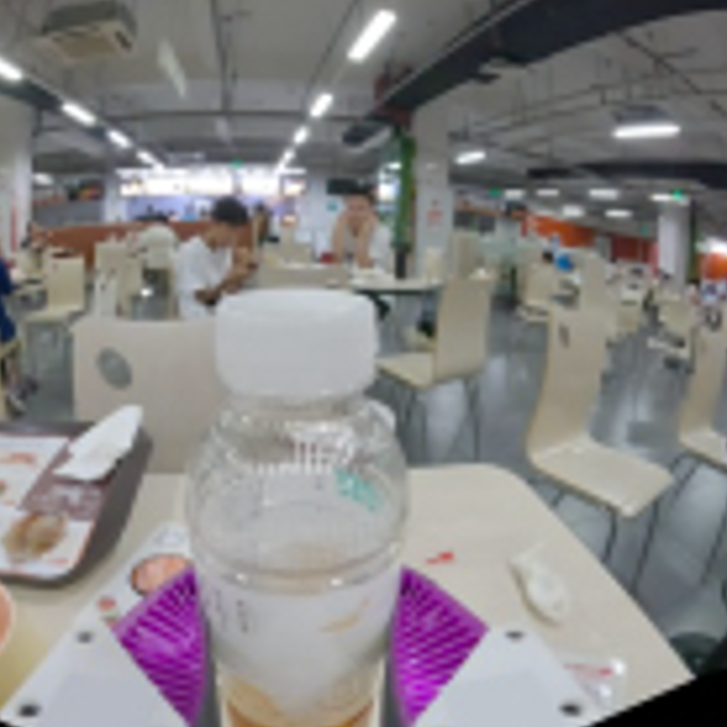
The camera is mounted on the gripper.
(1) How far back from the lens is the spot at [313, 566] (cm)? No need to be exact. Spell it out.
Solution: Nine centimetres.
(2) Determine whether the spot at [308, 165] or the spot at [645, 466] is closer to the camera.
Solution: The spot at [645, 466].
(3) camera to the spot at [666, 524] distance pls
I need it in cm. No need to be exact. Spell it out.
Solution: One hundred seventy-six centimetres.
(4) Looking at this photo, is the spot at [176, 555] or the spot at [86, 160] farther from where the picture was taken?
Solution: The spot at [86, 160].
